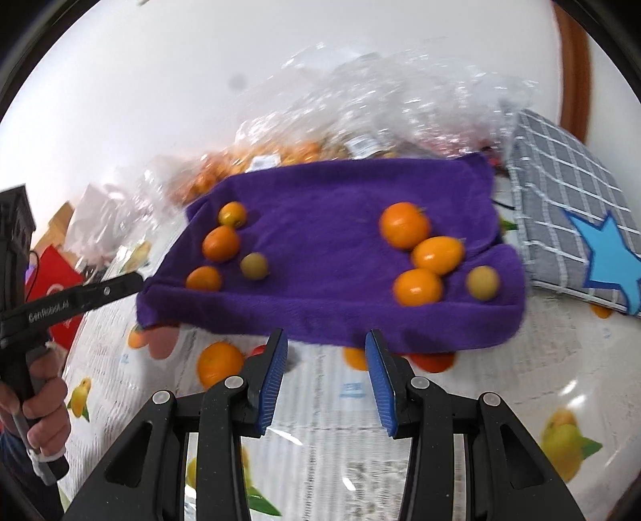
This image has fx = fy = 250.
How far away from the viewer does the surface at <221, 230> sit in centimeters? A rough figure will do. Answer in a sentence. The camera is 24 centimetres from the surface at <221, 230>.
Range to the surface at <305, 459> in centimeters? A rough figure will do. Answer in a sentence. It's about 13 centimetres away.
Distance from camera to the surface at <459, 334>: does it exceed 25 centimetres? no
Please report the distance between the lens and the surface at <402, 83>. [centimeters] A rough figure will do. Answer in a sentence. The surface at <402, 83> sits about 26 centimetres away.
What depth does the camera see the surface at <355, 446> at in centimeters? A rough figure will do. Answer in a sentence. I'd say 13 centimetres.
How far is the surface at <147, 171> located from the surface at <192, 360> in centimeters? A rough figure will do. Tell me briefly. Around 30 centimetres, point to point.
How far is the surface at <147, 171> from where the picture was taken in centimeters? A rough figure will do. Tell me briefly. 28 centimetres from the camera.
